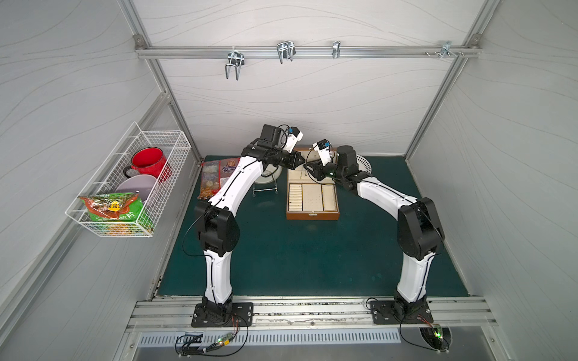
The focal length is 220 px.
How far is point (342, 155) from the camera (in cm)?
73.4
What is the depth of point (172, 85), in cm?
94.3
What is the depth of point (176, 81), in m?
0.928
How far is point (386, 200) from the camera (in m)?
0.595
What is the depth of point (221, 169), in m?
1.110
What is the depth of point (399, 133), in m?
1.164
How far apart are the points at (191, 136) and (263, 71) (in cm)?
52.6
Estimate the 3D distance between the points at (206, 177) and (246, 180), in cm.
59.0
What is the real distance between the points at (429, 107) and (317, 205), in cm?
70.2
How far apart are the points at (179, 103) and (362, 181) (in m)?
0.879
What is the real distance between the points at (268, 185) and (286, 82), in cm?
46.9
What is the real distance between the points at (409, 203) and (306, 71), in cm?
66.3
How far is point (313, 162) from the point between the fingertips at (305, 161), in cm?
4.7
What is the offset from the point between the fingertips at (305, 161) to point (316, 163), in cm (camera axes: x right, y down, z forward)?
4.1, 1.3, -4.1
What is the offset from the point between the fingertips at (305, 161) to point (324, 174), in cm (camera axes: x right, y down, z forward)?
7.1, 5.1, -3.9
